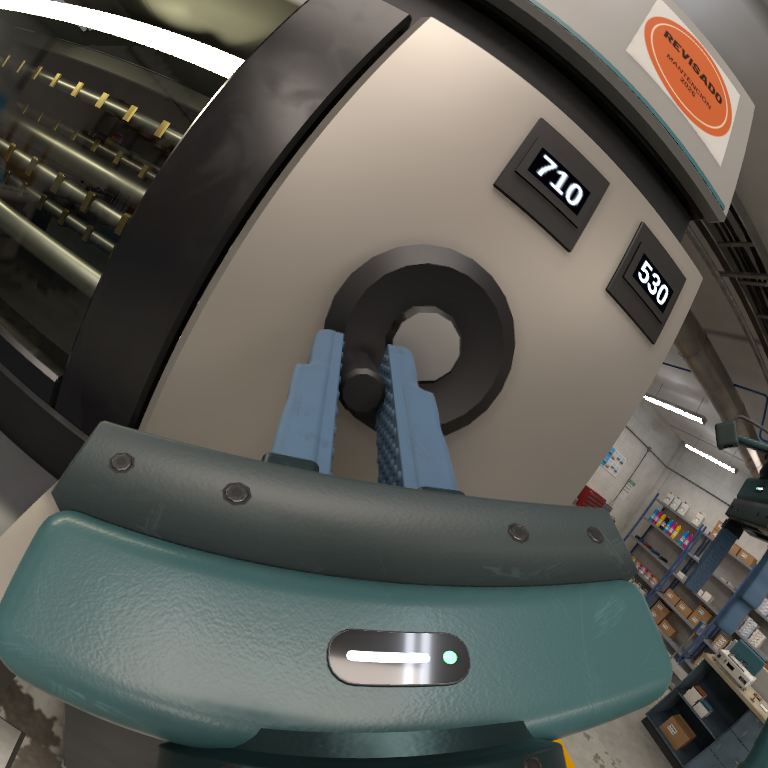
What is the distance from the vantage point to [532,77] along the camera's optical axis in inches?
7.88

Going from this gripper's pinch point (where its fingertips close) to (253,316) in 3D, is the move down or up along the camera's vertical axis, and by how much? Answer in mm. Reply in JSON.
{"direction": "up", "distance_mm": 25}

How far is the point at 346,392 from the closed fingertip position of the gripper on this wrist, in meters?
0.03

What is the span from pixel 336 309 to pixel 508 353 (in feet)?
0.27

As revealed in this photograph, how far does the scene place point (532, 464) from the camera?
0.23m

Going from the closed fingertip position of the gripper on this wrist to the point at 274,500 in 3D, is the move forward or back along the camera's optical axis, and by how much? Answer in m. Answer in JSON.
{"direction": "back", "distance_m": 0.094}

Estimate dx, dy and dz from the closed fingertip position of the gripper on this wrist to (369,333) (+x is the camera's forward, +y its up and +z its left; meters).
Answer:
(0.011, 0.012, -0.003)

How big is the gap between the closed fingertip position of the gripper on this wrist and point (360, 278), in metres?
0.04

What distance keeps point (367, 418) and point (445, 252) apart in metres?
0.08

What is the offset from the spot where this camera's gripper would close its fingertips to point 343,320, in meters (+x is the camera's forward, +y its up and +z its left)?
(0.006, 0.017, 0.007)

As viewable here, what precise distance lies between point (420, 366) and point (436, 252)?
0.05m

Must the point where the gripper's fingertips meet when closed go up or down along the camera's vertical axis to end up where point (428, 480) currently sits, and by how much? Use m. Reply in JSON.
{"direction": "down", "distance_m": 0.033}

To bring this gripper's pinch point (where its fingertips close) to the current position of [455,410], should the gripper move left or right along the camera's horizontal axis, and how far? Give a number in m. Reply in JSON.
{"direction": "right", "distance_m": 0.042}

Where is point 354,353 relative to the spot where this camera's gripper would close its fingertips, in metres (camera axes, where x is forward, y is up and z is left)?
(0.002, 0.003, 0.002)

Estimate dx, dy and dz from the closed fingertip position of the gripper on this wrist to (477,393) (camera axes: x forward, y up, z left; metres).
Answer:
(0.021, -0.014, -0.053)

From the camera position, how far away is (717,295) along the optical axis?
6.963 ft

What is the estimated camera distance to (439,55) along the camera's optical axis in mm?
162

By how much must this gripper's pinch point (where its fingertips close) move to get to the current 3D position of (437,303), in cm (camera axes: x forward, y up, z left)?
(1.4, 2.6, -3.3)

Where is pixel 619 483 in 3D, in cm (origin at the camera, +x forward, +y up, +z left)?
(628.0, -190.8, -451.7)

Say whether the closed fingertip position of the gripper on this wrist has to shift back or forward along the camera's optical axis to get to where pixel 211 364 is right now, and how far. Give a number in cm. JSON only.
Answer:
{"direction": "forward", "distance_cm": 3.6}
